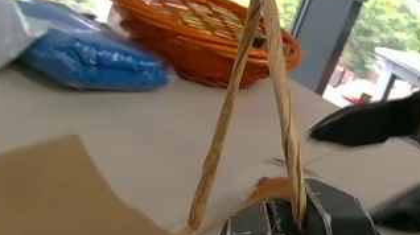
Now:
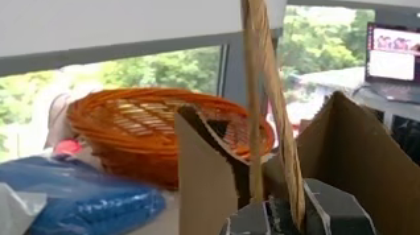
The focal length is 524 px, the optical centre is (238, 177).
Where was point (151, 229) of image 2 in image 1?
[145, 97]
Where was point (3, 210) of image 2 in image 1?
[4, 22]
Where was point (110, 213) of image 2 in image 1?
[105, 62]
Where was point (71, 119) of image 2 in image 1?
out of view
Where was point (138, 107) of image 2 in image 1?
[181, 1]
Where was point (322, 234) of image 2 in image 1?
on the gripper
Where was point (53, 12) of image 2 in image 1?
out of view
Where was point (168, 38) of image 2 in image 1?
out of view
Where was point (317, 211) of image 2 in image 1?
on the gripper
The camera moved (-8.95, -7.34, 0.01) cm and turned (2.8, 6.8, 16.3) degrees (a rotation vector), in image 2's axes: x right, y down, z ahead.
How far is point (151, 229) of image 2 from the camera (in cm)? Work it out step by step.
Match in image 1: (145, 97)
Lens distortion: small
Corrected for the turn = (145, 97) rotated by (-2.8, -6.8, -16.3) degrees = (65, 160)
Disparity in x = 65 - 151 = -86 px
Pixels from centre = 65 - 238 = -173 px
Depth = (focal length · move right - pixels from centre · move ahead) / disparity = (524 · (-8.95) - (-173) · 0.01) / (-86) = (-4689.8 - (-1.73)) / (-86) = -4688.07 / (-86) = 54.5 cm
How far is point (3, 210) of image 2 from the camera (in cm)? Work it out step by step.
Match in image 1: (4, 22)
Lens distortion: small
Corrected for the turn = (4, 22) rotated by (-2.8, -6.8, -16.3) degrees = (-105, 124)
Disparity in x = -105 - 3 = -108 px
Pixels from centre = -105 - 238 = -343 px
Depth = (focal length · move right - pixels from centre · move ahead) / disparity = (524 · (-8.95) - (-343) · 0.01) / (-108) = (-4689.8 - (-3.43)) / (-108) = -4686.37 / (-108) = 43.4 cm
